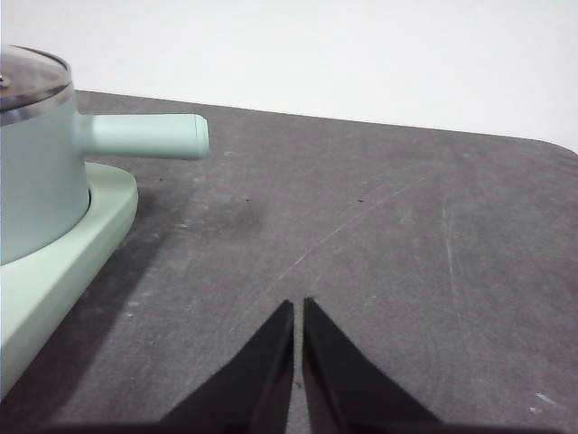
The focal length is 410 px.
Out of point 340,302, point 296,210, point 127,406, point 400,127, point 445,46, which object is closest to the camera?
point 127,406

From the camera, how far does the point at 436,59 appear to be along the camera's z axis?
2.131 feet

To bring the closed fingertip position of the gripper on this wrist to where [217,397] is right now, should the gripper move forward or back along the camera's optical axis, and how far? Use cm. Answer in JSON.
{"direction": "back", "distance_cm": 5.0}

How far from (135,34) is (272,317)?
0.694 metres

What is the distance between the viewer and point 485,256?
38.9cm

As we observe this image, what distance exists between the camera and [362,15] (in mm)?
627

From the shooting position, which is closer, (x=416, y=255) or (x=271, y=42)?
(x=416, y=255)

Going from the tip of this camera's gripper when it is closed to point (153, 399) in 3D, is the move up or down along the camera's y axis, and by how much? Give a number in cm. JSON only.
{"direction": "down", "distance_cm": 7.5}

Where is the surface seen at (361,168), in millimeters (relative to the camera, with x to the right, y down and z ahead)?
(87, -62, 539)

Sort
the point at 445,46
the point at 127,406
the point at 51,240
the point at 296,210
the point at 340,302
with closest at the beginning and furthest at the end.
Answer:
the point at 127,406, the point at 51,240, the point at 340,302, the point at 296,210, the point at 445,46

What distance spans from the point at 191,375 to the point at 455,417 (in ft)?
0.523

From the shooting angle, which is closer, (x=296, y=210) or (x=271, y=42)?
(x=296, y=210)

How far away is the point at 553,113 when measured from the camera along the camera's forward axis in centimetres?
67.7

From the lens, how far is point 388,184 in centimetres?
50.6

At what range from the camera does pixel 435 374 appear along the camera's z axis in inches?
10.48

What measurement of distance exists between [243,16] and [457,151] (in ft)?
1.291

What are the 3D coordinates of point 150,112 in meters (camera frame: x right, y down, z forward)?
(-0.230, -0.162, 0.644)

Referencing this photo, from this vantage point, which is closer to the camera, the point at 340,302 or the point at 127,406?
the point at 127,406

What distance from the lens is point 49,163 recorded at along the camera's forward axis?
0.786ft

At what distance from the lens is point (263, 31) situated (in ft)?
2.130

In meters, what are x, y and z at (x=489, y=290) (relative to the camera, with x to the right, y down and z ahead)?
(0.164, 0.063, 0.346)

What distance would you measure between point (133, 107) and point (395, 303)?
0.536 meters

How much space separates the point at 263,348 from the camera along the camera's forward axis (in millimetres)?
91

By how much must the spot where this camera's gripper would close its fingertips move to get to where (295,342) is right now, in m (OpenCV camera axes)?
(-0.001, 0.056, 0.154)

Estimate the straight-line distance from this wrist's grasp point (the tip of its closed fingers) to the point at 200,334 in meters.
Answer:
0.174

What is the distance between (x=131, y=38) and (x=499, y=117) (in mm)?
623

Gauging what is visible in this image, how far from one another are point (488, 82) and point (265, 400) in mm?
710
